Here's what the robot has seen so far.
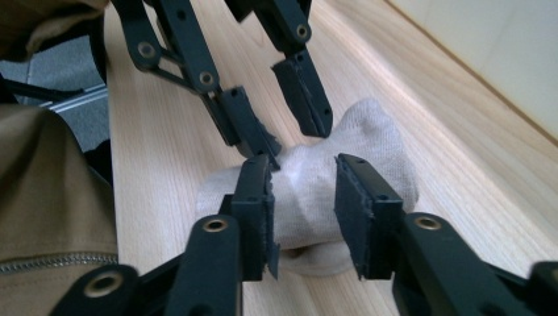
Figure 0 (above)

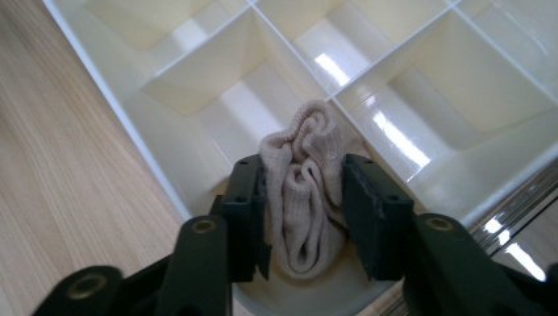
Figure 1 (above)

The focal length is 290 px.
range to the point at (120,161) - 17.7 centimetres
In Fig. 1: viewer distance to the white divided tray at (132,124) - 9.3 centimetres
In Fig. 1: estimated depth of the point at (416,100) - 15.8 centimetres
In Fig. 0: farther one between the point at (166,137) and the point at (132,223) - The point at (166,137)
